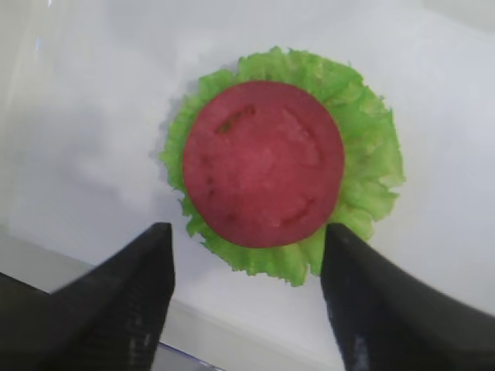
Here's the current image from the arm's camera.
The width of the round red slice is 7.8 cm.
